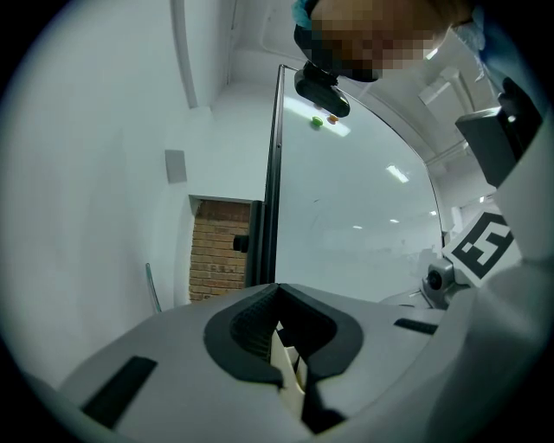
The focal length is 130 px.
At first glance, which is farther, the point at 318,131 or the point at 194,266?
the point at 194,266

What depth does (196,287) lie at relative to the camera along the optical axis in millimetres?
819

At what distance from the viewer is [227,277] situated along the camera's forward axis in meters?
0.90

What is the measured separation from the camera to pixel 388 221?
26.4 centimetres

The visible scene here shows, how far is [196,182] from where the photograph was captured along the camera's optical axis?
2.765ft

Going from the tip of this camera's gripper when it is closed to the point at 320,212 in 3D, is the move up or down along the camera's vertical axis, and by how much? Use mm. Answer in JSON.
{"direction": "up", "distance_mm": 68}

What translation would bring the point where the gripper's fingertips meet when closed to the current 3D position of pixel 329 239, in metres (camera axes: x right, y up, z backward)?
(0.076, 0.024, -0.093)

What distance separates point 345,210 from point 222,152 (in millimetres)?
1048

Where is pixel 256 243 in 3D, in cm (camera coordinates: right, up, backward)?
(-2.6, -2.7, -15.7)

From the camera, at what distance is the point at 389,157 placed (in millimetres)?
346

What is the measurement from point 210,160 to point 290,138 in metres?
0.92

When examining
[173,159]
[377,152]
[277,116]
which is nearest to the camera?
[277,116]

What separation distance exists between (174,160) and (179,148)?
86 millimetres

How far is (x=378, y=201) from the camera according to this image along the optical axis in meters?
0.27

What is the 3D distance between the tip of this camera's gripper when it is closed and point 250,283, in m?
0.06

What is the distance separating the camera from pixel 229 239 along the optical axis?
96.4 centimetres

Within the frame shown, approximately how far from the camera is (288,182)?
0.659 ft

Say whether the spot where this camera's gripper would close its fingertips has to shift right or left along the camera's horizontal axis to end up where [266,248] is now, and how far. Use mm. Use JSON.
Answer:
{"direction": "left", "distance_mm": 23}

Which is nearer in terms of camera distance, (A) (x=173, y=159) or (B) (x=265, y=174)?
(A) (x=173, y=159)

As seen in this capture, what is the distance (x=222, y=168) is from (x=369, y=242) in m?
1.01

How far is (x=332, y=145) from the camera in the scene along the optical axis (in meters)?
0.25

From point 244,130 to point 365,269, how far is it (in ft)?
4.27

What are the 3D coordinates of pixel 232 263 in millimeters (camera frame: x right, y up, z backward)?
(-341, -319, -929)

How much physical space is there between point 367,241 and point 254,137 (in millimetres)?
1185

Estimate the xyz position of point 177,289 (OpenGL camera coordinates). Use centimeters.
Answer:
(-64.4, -43.8, -65.7)

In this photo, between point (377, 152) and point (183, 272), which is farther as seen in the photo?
point (183, 272)

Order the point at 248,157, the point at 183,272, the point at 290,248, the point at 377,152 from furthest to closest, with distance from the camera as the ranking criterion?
the point at 248,157, the point at 183,272, the point at 377,152, the point at 290,248
